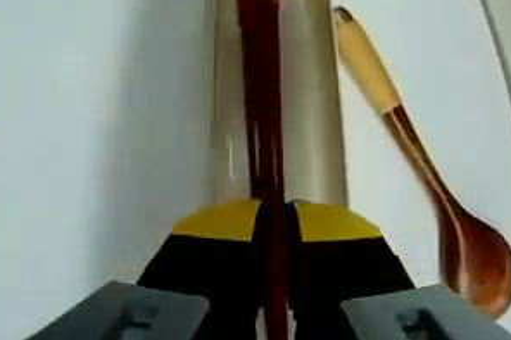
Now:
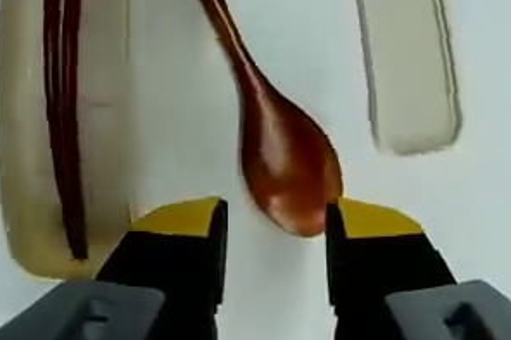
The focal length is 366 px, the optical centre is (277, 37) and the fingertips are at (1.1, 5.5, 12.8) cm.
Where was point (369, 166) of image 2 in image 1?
out of view
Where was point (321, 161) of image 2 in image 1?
[503, 259]
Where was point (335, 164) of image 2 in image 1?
out of view
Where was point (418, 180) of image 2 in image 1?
out of view
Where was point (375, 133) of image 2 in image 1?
out of view
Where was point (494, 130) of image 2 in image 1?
out of view
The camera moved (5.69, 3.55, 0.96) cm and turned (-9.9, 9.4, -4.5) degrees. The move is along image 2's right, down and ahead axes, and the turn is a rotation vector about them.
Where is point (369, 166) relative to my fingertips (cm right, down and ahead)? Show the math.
Match in image 1: out of view, so can't triangulate
Depth by eye ≈ 16.0 cm
Right of the camera ≈ 4.3 cm
Down from the camera ≈ 6.0 cm
Offset = (right, down, depth) − fingertips = (4.3, 6.0, 16.0) − (1.1, 5.5, 12.8) = (3.2, 0.5, 3.2) cm
Between the fingers? no
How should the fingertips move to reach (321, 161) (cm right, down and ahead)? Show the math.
Match in image 1: (503, 259)
Lens distortion: too large to triangulate
Depth by eye ≈ 14.5 cm
Right of the camera ≈ 1.8 cm
Down from the camera ≈ 5.2 cm
Offset = (right, down, depth) − fingertips = (1.8, 5.2, 14.5) − (1.1, 5.5, 12.8) = (0.7, -0.3, 1.7) cm
Between the fingers? no
